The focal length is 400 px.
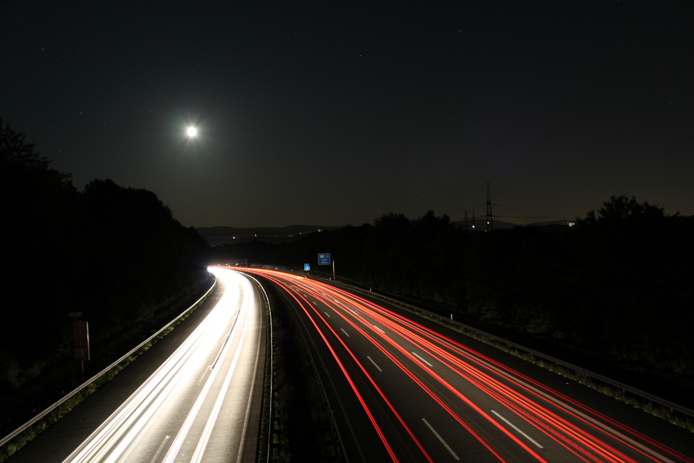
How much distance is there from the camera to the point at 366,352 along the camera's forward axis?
83.4 ft

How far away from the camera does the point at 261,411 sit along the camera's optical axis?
15.9m

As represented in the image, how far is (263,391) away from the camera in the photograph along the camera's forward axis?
18.1m

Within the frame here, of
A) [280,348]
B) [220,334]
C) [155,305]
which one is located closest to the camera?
[280,348]

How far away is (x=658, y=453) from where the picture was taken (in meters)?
12.4

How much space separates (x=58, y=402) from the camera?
15.9 meters

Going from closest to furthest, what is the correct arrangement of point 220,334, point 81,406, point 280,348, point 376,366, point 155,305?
point 81,406, point 376,366, point 280,348, point 220,334, point 155,305

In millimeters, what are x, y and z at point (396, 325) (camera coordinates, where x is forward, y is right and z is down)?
(34469, 4229, 8044)

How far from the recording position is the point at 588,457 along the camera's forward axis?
482 inches

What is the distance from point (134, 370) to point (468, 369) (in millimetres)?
18023

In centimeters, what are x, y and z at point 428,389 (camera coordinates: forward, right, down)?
(1838, 370, 719)

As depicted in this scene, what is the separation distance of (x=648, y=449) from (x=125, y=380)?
71.5ft

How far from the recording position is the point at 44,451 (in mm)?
12922

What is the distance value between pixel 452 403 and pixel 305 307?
31.5 m

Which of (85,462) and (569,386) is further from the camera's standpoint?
(569,386)

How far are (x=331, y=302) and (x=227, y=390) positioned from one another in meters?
32.4

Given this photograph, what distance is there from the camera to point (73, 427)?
14695mm

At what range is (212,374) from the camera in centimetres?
2111

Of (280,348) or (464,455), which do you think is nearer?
(464,455)

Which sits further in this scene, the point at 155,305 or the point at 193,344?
the point at 155,305

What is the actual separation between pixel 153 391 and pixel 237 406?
4.79m

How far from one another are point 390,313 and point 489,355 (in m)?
17.6

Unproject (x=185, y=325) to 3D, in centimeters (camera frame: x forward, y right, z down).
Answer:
(3541, -1413, 826)
